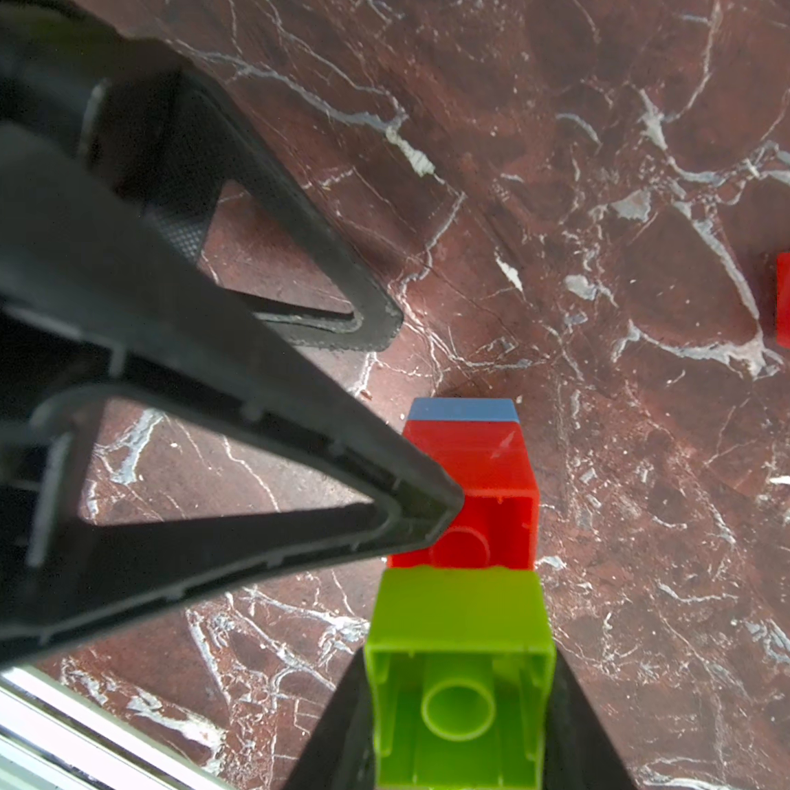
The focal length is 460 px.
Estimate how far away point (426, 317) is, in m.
0.184
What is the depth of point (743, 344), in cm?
18.3
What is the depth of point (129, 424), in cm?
20.0
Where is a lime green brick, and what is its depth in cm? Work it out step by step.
Location: (459, 645)
Edge pixels: (369, 679), (552, 679)
Apparent size = 552 − 369 = 183 px
Physical size ≈ 3.3 cm
Depth = focal length × physical size ÷ apparent size = 460 × 3.3 ÷ 183 = 8.3 cm
